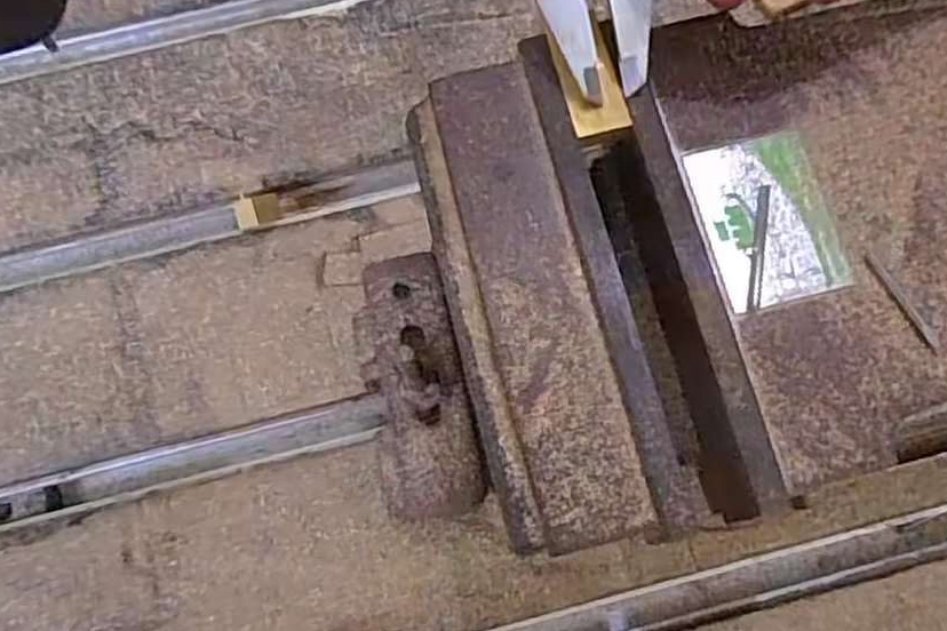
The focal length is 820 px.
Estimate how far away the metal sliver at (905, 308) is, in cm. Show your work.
Edge pixels: (863, 251), (937, 349)
True span ≈ 3.4 cm
Span in the image = √((937 - 863)² + (349 - 251)²) = 123 px
Depth = focal length × true span / span in the image = 820 × 3.4 / 123 = 22.7 cm
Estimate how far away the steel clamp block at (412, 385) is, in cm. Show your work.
Edge pixels: (388, 258), (442, 516)
True span ≈ 10.1 cm
Span in the image = √((442 - 388)² + (516 - 258)²) = 264 px
Depth = focal length × true span / span in the image = 820 × 10.1 / 264 = 31.4 cm
